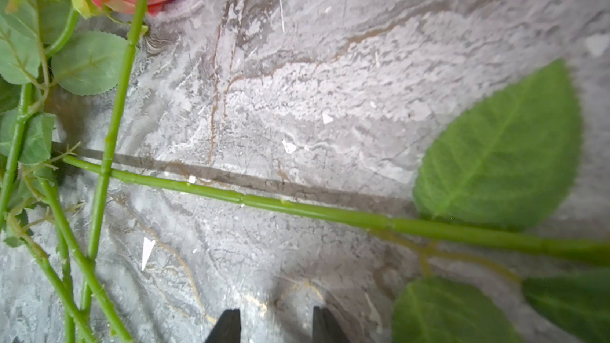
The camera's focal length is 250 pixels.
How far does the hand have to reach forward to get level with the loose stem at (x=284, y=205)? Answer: 2.4 cm
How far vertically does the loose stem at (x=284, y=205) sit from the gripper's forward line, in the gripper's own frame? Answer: up 3.5 cm
